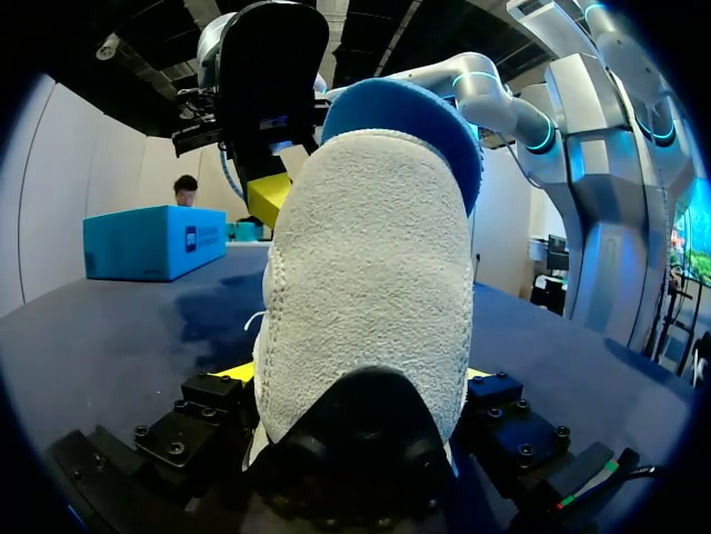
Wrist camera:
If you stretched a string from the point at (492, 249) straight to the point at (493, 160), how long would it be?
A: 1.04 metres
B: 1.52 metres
A
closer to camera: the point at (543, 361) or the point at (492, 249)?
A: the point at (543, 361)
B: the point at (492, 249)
A
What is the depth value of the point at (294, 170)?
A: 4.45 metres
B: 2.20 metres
B
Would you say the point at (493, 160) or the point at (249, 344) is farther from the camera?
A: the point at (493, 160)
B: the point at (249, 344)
A
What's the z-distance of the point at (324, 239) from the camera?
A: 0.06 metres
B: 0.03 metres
A
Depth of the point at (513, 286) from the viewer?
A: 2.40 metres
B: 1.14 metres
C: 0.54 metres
A
